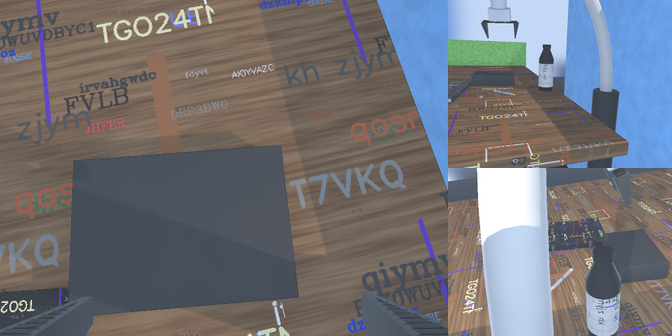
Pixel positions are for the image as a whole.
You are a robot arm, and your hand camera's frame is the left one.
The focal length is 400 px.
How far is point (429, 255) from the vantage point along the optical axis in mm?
322

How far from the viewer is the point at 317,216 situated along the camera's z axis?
33.0cm

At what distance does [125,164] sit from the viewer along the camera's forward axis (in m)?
0.298

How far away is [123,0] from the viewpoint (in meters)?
0.377

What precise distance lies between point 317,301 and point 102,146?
0.217 meters

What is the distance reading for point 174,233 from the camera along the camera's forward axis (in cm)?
28.7

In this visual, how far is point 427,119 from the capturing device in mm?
894

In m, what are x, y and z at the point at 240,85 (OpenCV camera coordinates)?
(0.014, -0.075, 0.356)

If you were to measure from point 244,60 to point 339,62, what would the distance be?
88 mm

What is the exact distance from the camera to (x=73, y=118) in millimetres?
352

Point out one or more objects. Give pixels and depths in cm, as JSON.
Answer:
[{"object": "box", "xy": [181, 231], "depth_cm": 28.7}]

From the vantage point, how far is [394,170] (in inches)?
13.25

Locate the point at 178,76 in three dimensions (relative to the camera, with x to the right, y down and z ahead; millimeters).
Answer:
(-41, -84, 359)
